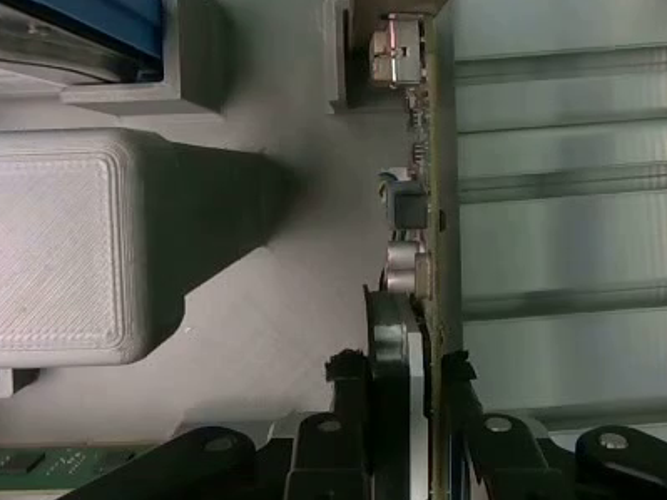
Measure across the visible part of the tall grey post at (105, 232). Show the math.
Actual size ≈ 2.8 cm
Edge pixels: (103, 129), (109, 364)
Size in pixels = √((109 − 103)² + (364 − 129)²) = 235 px
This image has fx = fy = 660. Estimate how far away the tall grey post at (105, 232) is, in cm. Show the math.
Distance from the camera = focal length × actual size ÷ size in pixels = 660 × 2.8 ÷ 235 = 7.9 cm
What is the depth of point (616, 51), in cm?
21.9
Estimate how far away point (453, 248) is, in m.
0.22
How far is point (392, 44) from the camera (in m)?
0.14
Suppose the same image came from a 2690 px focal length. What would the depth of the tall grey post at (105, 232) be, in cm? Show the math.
Distance from the camera = focal length × actual size ÷ size in pixels = 2690 × 2.8 ÷ 235 = 32.1 cm
